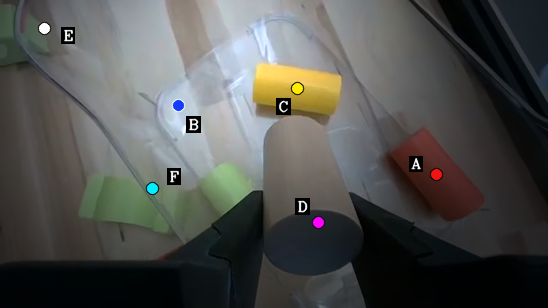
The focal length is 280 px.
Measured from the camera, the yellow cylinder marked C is 192 mm away.
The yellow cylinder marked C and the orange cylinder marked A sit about 109 mm from each other.
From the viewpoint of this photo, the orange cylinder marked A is 180 mm away.
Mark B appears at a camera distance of 224 mm.
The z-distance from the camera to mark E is 237 mm.
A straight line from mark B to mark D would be 182 mm long.
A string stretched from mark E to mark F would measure 175 mm.
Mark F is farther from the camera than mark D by 130 mm.
